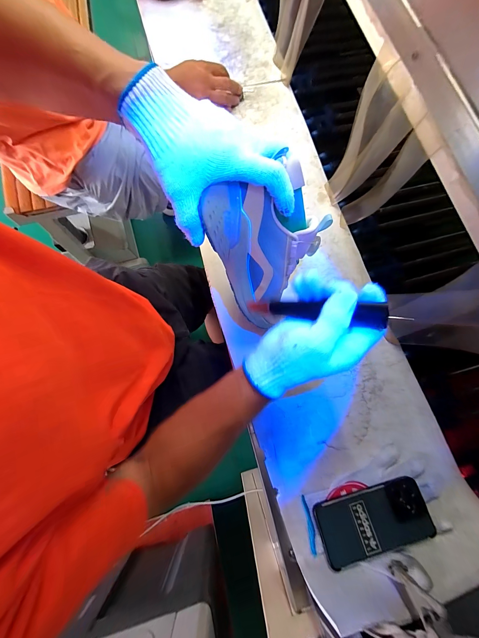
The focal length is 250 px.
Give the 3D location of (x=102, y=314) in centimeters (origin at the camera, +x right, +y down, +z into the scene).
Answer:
(-20.2, -0.7, 37.3)

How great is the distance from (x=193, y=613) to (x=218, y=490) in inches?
18.15

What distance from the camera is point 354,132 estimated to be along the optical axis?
1.489 feet

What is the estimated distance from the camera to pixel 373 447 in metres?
0.418

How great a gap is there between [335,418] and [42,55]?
22.28 inches

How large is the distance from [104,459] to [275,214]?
34.0 centimetres

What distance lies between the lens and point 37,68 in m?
0.235

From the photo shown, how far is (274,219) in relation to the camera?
300mm

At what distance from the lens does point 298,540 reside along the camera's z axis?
0.385 metres

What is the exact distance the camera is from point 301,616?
0.371 m

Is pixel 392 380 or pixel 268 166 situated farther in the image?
pixel 392 380

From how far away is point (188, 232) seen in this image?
11.35 inches

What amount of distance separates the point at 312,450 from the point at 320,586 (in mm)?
162

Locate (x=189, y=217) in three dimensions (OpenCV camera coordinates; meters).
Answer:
(-0.055, -0.109, 0.275)

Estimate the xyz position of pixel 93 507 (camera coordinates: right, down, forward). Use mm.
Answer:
(-142, 183, 247)

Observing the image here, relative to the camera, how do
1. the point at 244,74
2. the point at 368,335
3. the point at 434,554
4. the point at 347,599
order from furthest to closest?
the point at 244,74, the point at 434,554, the point at 347,599, the point at 368,335

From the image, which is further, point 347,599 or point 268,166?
point 347,599

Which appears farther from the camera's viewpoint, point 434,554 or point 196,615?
point 196,615

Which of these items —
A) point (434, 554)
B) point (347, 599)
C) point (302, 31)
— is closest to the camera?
point (347, 599)

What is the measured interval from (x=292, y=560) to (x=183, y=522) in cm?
67.5

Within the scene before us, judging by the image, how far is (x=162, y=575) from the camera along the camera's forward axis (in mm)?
723

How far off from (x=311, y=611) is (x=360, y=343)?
1.364 feet

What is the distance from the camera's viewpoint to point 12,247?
259 mm
